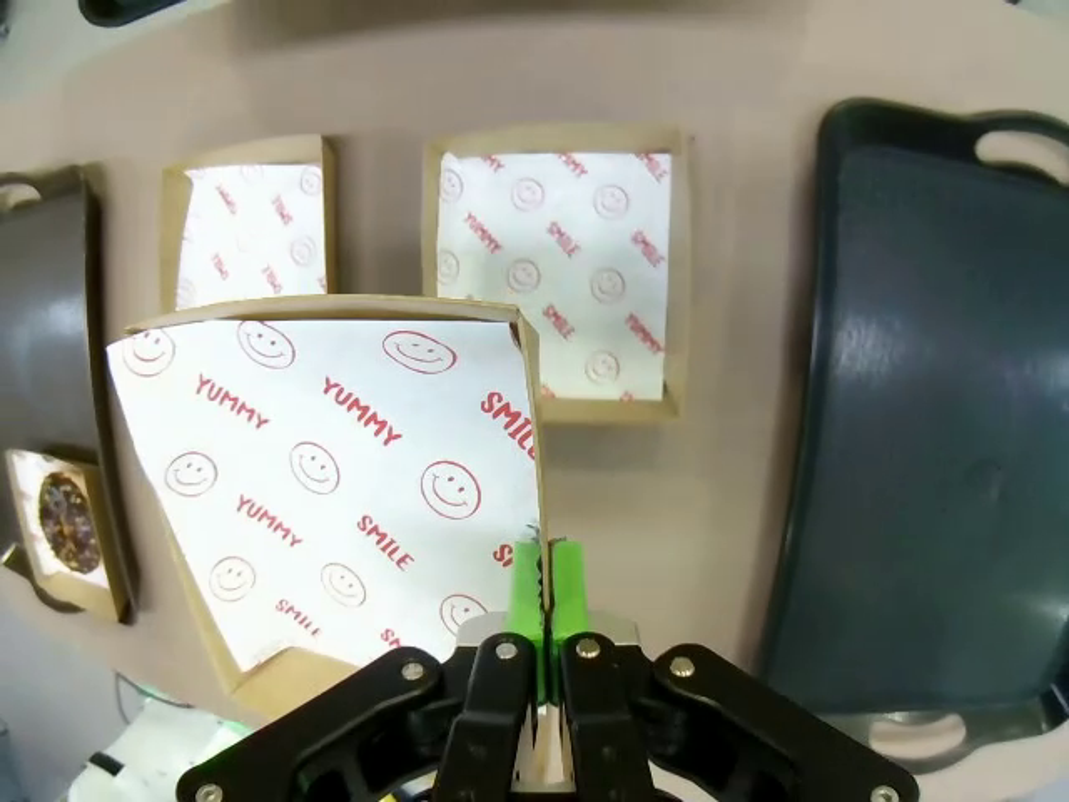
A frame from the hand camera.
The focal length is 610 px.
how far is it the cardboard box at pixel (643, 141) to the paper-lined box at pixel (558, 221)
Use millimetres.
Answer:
63 mm.
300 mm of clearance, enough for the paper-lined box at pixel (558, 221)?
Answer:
Yes.
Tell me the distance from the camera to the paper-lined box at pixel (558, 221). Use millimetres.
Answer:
308 mm.
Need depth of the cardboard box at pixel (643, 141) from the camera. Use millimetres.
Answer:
290 mm.
